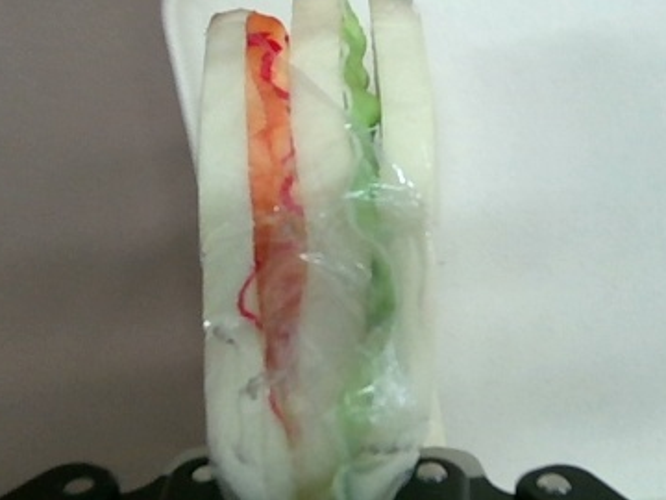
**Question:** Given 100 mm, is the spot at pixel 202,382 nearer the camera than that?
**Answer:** no

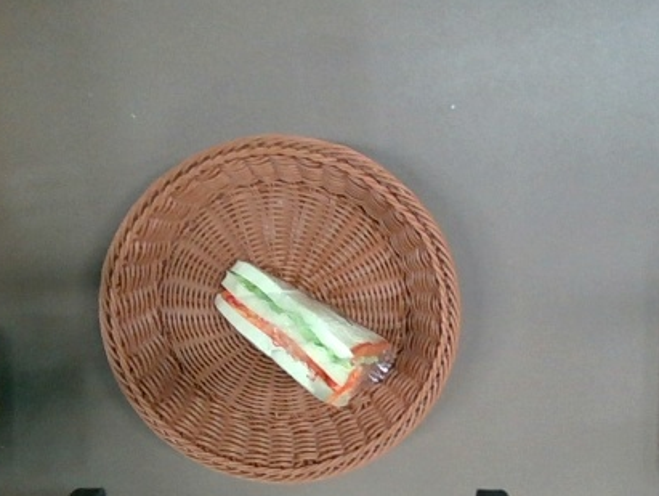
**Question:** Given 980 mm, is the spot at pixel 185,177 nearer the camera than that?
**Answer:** yes

